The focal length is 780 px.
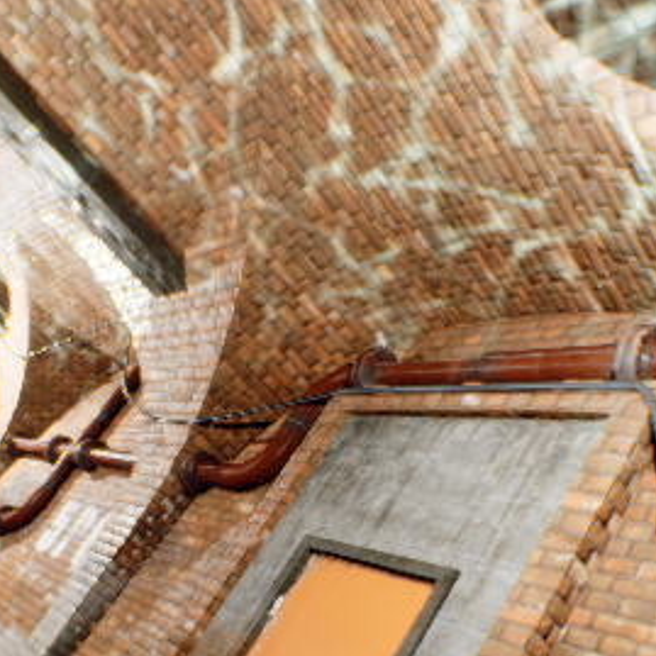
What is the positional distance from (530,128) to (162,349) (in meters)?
3.80

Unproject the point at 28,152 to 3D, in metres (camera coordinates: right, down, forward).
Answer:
(-2.23, -1.23, 6.09)

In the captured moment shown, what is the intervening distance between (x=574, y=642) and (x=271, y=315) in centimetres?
341

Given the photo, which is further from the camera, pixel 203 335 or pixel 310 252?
pixel 203 335

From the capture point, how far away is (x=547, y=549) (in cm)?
336

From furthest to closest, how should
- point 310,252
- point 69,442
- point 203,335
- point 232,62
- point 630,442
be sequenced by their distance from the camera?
point 69,442 → point 203,335 → point 310,252 → point 232,62 → point 630,442

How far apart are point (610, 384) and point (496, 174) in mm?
1281

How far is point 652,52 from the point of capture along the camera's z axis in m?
3.27

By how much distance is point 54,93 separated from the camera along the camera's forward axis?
5.67 meters

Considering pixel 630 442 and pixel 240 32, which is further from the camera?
pixel 240 32

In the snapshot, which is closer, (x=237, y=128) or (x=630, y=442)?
(x=630, y=442)

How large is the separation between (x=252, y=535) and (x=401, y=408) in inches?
49.4

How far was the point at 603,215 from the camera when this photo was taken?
13.4 ft

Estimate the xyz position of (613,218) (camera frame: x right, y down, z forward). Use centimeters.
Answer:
(136, -47, 405)

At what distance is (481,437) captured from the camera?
436cm

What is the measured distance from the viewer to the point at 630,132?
3.43 metres

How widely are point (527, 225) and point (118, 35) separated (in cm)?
270

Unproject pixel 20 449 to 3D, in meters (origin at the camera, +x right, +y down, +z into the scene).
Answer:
(-4.01, 1.61, 9.86)

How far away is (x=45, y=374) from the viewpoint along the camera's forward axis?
996 centimetres

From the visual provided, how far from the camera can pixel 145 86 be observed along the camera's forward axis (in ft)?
17.5

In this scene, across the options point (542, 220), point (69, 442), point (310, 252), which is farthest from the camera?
point (69, 442)

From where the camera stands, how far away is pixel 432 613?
3.54 m

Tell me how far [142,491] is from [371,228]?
279 cm
